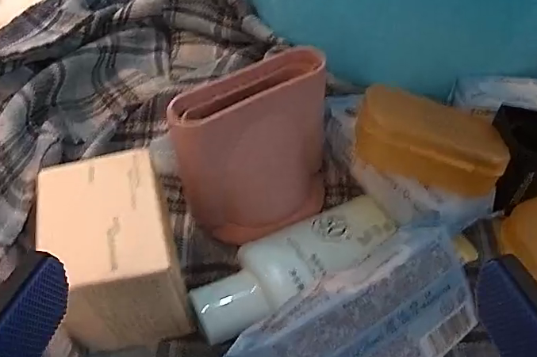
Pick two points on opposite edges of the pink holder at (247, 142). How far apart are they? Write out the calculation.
Physical span ≈ 5.9 cm
Edges: (178, 175), (323, 127)
Span in the image = √((323 − 178)² + (175 − 127)²) = 153 px
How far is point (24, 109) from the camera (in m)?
0.21
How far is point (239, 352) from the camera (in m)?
0.12
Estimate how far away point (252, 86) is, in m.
0.18
